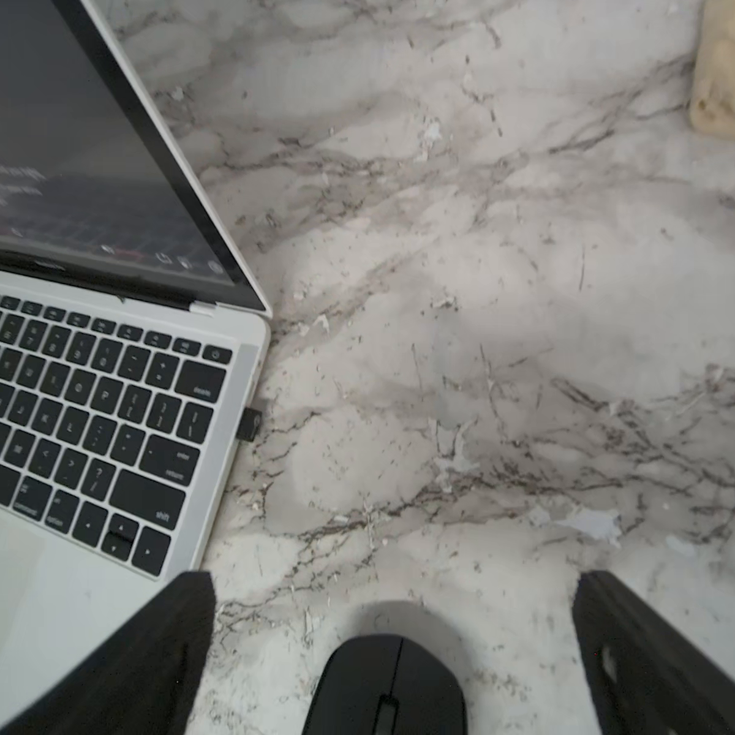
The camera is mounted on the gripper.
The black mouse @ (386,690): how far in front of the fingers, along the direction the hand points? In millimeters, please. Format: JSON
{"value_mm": 19}
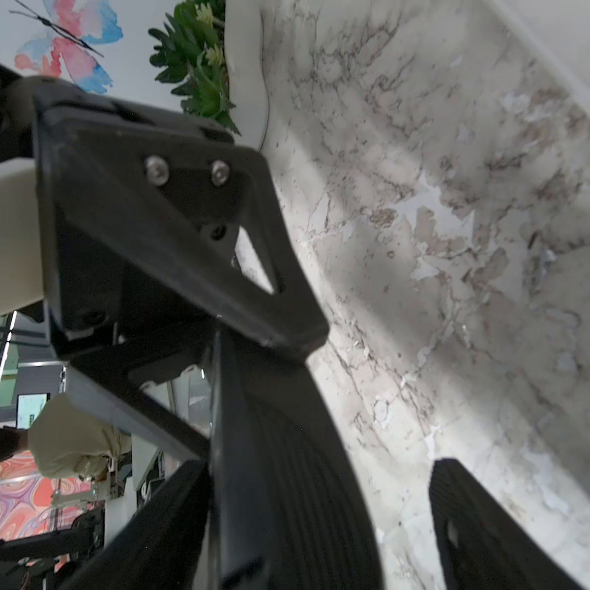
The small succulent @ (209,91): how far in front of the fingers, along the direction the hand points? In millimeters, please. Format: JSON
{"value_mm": 243}
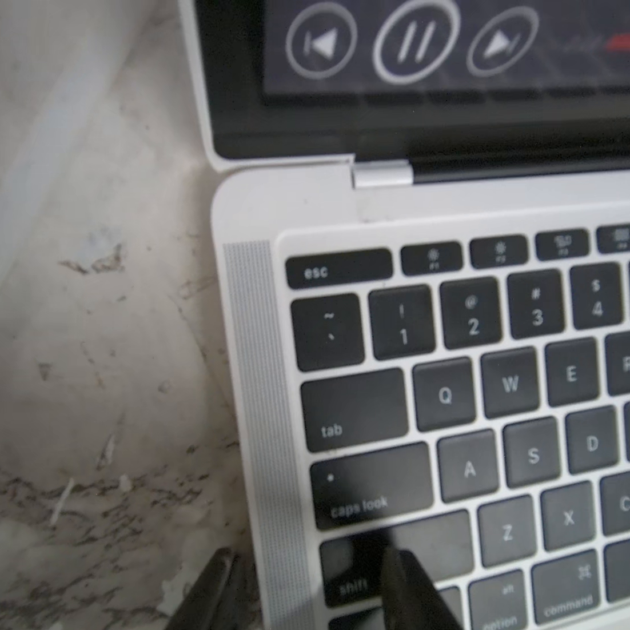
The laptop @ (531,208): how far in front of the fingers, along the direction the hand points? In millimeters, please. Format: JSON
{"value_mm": 44}
